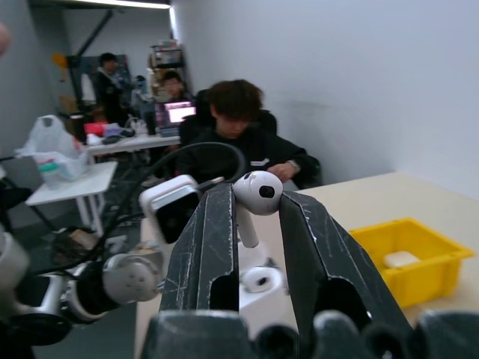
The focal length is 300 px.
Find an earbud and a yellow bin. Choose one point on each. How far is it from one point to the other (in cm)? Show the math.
Earbud: pixel (258, 190), depth ~ 9.7 cm
Yellow bin: pixel (428, 280), depth ~ 38.5 cm
Offset in the image plane ~ 27.6 cm
Depth offset = 38.5 - 9.7 = 28.8 cm
Distance = sqrt(offset in the image plane**2 + depth offset**2) = sqrt(27.6**2 + 28.8**2) = 39.9 cm
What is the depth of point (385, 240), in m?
0.480
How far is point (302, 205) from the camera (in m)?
0.081
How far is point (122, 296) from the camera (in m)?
0.321
